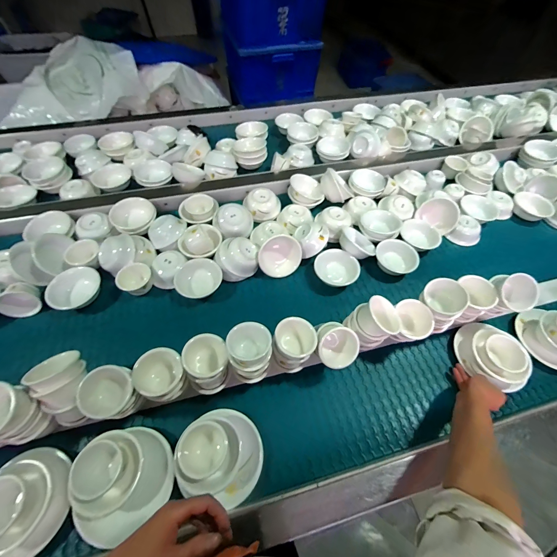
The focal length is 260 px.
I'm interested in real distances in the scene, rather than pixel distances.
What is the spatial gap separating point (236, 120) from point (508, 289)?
41.01 inches

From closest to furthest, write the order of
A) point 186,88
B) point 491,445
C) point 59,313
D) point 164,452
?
point 491,445
point 164,452
point 59,313
point 186,88

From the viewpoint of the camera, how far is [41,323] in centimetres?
61.3

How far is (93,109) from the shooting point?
44.27 inches

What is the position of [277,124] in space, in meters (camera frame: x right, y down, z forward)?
(-0.006, -0.599, 1.025)

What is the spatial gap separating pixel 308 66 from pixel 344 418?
1.541m

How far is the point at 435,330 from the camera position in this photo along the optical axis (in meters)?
0.567

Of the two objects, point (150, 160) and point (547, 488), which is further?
point (547, 488)

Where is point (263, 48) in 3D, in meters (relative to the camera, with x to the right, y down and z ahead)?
(-0.066, -1.049, 1.205)

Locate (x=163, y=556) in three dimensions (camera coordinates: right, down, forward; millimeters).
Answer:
(-122, 295, 280)

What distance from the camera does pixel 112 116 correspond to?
43.87 inches

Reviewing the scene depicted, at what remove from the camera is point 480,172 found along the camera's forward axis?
2.849 ft

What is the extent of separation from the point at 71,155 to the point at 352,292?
3.280 ft

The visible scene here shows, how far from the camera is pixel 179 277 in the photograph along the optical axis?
2.121ft

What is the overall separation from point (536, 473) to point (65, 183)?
2097mm

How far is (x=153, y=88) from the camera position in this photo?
124.6 centimetres

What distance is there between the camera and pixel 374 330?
0.500 metres

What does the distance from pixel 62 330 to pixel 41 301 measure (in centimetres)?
8.8

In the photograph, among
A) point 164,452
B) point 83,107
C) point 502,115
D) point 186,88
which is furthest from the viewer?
point 186,88

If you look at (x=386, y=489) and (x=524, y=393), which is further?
(x=524, y=393)

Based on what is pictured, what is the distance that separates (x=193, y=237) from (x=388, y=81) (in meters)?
2.252

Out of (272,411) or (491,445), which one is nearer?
(491,445)

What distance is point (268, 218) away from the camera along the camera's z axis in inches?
31.08
